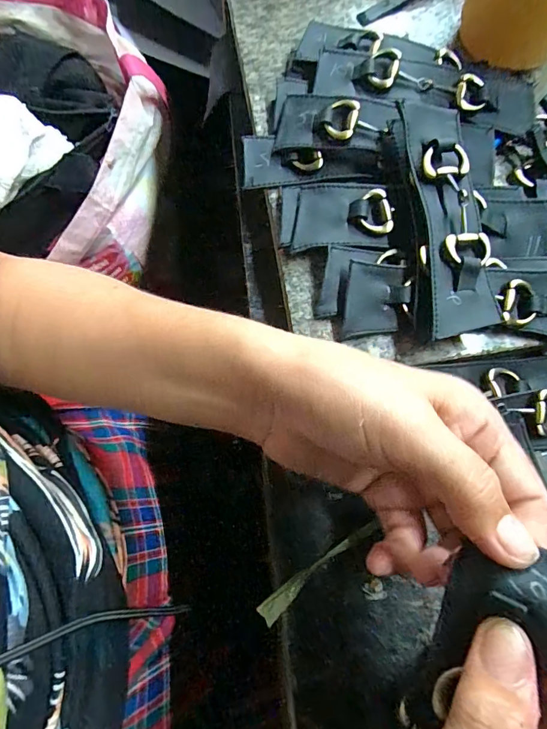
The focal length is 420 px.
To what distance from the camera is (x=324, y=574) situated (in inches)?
8.26

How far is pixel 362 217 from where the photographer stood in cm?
23.5

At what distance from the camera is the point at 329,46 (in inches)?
10.53

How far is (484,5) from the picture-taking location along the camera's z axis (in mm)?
266

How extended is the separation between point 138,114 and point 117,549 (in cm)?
34.5

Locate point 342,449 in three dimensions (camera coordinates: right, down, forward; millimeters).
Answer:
(25, 31, 152)

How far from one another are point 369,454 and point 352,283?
10.9 cm

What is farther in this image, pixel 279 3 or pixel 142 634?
pixel 279 3

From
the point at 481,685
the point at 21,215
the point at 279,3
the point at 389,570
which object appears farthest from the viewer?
the point at 21,215

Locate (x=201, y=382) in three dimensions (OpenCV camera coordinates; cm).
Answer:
(-3.3, 0.9, 19.5)

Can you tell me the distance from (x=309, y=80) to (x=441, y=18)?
0.129m

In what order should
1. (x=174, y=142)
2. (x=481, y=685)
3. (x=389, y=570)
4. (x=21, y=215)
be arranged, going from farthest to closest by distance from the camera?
1. (x=174, y=142)
2. (x=21, y=215)
3. (x=389, y=570)
4. (x=481, y=685)

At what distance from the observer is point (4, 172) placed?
31.1 cm

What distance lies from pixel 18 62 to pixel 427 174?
37.0cm

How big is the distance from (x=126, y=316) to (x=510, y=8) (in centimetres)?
29.8

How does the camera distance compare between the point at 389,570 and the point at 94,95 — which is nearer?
the point at 389,570

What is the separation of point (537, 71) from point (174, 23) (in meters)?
0.593

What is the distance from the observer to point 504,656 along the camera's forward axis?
0.127 m

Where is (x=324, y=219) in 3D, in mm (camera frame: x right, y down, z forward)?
(29, -82, 236)

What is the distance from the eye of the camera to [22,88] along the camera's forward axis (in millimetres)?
345

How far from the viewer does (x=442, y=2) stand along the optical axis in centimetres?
30.6

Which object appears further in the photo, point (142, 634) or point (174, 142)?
point (174, 142)

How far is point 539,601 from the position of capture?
0.416 ft
